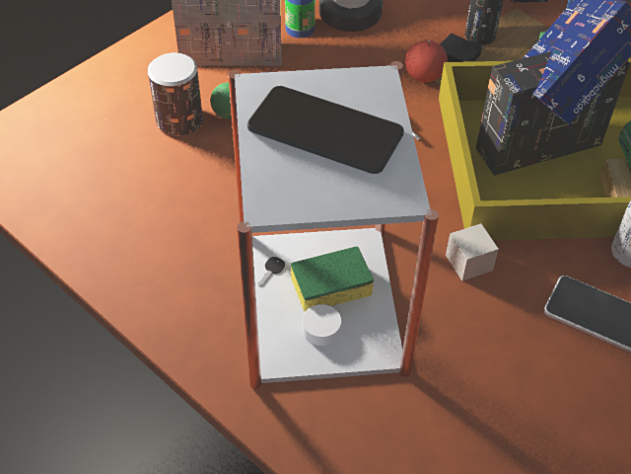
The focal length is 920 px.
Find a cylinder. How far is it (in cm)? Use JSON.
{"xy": [321, 325], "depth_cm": 118.2}
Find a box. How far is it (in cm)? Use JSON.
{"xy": [460, 49], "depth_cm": 154.7}
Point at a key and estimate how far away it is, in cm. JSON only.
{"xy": [272, 268], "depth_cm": 126.2}
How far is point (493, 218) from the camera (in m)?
1.28
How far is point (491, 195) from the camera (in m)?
1.37
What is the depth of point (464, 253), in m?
1.24
